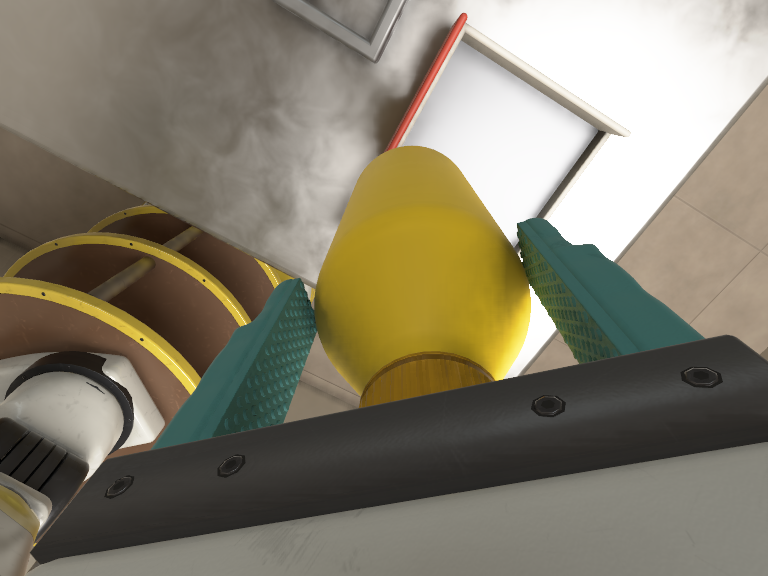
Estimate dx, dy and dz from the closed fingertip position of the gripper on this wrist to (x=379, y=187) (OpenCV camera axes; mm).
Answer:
(-14, -44, 32)

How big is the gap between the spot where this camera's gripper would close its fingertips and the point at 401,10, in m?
0.436

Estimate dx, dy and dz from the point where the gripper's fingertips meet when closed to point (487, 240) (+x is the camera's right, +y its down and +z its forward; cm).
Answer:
(2.6, -1.3, -2.2)

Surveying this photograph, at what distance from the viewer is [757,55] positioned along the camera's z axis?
0.524 metres

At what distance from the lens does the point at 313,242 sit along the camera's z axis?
642 mm

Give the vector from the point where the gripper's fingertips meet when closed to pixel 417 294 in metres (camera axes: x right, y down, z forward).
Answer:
(-0.001, 0.006, -0.043)

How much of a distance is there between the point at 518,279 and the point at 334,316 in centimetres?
6.9

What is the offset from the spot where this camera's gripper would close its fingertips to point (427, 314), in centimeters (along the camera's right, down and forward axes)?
(0.2, 1.2, -4.8)

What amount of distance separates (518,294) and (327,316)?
7.0 centimetres

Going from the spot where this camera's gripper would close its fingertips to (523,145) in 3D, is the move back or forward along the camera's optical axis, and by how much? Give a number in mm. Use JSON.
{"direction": "forward", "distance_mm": 383}

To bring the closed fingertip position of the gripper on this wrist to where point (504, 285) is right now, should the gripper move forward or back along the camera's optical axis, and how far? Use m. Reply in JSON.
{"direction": "back", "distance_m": 0.027}

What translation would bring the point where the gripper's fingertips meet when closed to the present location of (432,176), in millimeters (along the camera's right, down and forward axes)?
(13, -51, 38)

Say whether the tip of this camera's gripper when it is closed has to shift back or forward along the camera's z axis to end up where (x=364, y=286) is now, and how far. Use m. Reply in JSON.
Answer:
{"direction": "back", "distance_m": 0.032}

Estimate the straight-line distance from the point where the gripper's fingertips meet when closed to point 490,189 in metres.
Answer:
0.445

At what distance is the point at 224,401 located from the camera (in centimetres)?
11.4

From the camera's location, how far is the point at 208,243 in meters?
1.086

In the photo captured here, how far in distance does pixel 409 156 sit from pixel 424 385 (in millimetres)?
200

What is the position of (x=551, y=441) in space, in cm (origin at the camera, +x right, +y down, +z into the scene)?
(2.2, 2.0, 6.0)

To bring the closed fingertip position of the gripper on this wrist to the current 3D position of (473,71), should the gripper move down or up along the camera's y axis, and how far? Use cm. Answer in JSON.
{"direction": "up", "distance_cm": 25.3}

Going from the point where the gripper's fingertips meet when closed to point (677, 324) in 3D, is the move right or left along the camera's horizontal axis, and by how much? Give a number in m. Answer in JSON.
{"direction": "right", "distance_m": 0.047}
